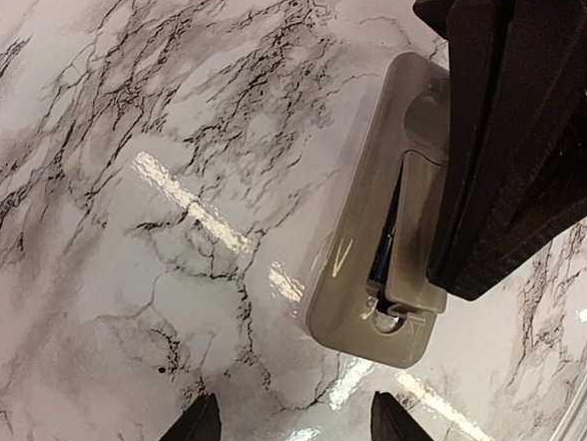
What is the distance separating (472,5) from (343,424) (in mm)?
154

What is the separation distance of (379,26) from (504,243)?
0.434 feet

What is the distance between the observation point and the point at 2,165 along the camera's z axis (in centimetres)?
11.8

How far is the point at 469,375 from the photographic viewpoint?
0.133 m

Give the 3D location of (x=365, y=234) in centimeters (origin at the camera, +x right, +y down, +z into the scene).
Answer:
(2.5, 0.5, 11.6)

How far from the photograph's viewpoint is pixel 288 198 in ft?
0.440

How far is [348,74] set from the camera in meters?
0.147

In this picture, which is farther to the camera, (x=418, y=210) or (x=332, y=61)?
(x=332, y=61)

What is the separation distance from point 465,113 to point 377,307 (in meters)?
0.068

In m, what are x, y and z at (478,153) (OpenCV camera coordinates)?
(0.044, -0.016, 0.072)

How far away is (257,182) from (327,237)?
0.035 metres

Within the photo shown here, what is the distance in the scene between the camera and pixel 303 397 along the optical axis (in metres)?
0.123

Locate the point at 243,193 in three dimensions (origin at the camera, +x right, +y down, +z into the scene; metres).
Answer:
(-0.019, -0.010, 0.132)

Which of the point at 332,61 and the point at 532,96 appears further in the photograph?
the point at 332,61

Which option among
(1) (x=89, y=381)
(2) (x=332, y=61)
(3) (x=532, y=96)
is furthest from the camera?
(2) (x=332, y=61)

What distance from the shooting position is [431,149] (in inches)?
4.78

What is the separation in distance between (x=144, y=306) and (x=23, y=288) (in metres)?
0.060

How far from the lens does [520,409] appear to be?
135mm

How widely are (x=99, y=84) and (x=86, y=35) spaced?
36 millimetres

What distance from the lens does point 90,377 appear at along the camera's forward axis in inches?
4.40

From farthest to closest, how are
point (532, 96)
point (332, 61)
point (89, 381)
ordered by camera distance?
point (332, 61) > point (89, 381) > point (532, 96)

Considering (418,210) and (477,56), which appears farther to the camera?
(418,210)

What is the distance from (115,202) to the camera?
0.124 m
